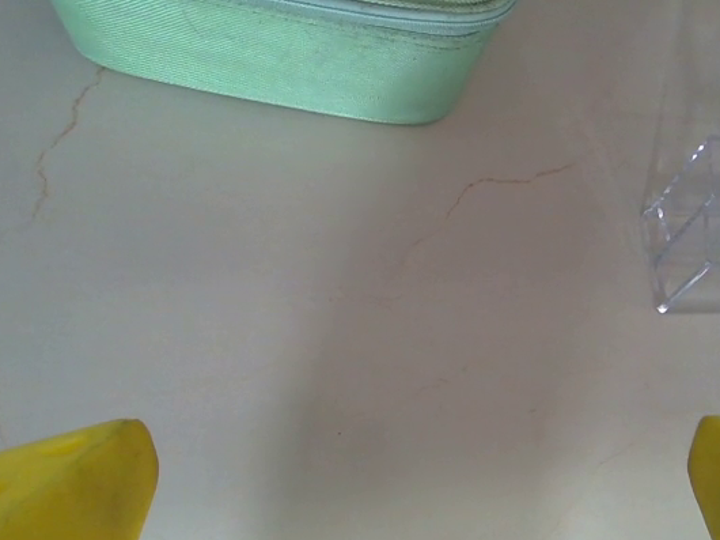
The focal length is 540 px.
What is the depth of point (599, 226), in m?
0.321
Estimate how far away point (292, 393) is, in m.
0.257
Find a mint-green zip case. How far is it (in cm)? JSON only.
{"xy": [362, 19], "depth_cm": 23.0}
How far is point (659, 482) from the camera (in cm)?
28.3
